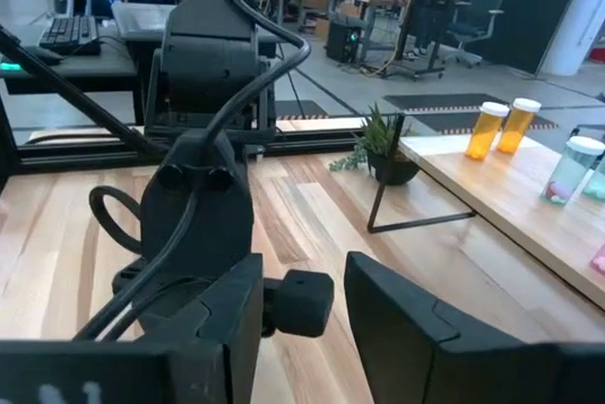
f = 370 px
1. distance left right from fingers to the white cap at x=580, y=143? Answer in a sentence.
For the fingers to line up with the white cap at x=580, y=143, the hand should shift 27 cm to the right.
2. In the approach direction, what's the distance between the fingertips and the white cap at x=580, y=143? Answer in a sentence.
Measured along the approach axis, the fingertips are short of the white cap at x=580, y=143 by 23 cm.
